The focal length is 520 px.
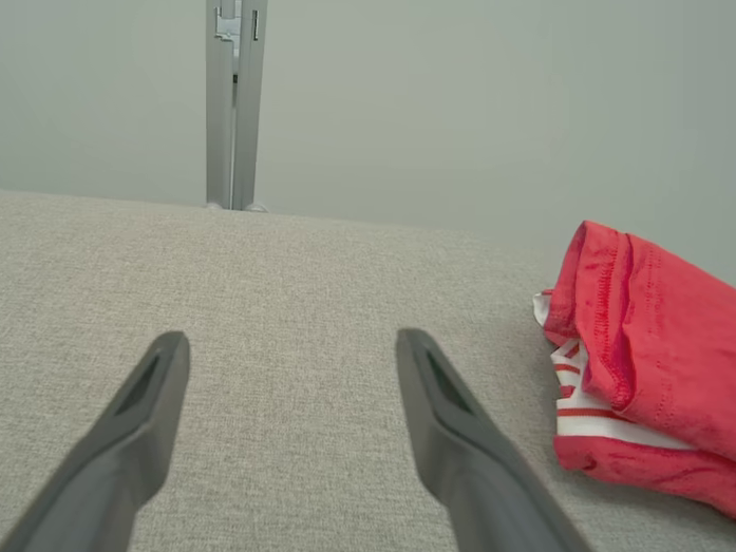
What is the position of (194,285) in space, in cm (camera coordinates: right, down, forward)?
(-11.1, 0.6, 32.4)

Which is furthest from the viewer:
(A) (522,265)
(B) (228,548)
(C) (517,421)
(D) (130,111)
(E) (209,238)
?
(D) (130,111)

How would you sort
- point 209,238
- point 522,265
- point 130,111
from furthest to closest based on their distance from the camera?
point 130,111
point 522,265
point 209,238

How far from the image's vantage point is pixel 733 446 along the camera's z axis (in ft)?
0.76

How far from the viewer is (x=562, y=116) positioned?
2.594 feet

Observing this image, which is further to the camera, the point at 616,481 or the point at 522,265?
the point at 522,265

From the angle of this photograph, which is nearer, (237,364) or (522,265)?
(237,364)

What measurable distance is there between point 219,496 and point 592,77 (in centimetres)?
76.0

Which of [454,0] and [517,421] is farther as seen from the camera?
[454,0]

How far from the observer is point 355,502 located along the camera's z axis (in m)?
0.21

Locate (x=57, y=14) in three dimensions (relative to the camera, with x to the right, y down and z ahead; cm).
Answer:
(-39.5, -34.0, 62.0)

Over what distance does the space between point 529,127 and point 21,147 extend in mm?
728

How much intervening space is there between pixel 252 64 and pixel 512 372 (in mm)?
560

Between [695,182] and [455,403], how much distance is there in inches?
36.14

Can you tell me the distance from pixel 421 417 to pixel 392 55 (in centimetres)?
70.4

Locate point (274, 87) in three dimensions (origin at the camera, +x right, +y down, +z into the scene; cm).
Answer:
(-12.9, -25.9, 71.4)

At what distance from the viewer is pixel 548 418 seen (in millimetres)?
285

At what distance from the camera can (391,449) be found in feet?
0.80

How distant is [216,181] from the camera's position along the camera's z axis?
0.76 m

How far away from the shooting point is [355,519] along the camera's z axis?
0.21 metres

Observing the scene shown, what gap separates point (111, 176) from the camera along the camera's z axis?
0.73 meters

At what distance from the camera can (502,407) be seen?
0.28 metres

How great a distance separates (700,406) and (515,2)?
62.1 centimetres
